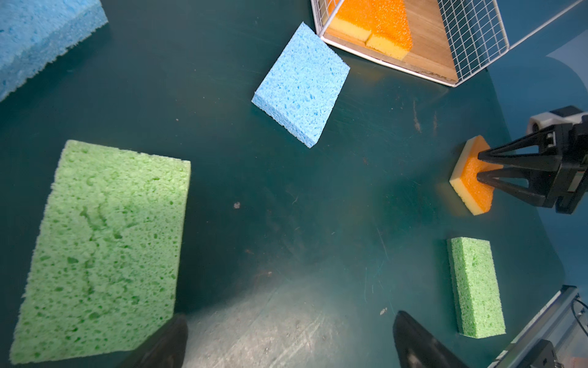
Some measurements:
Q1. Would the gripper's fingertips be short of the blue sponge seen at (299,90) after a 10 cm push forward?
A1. Yes

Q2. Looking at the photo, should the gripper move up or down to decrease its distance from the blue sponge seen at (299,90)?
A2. Up

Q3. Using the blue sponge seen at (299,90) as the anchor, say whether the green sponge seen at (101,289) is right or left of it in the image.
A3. Left

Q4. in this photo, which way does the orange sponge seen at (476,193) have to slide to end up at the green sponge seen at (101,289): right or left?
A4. Left

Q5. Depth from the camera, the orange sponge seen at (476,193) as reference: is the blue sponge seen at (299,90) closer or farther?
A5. Closer

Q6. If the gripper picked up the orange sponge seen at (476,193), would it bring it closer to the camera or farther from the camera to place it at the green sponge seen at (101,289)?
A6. Closer

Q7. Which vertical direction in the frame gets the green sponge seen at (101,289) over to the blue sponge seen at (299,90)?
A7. Up

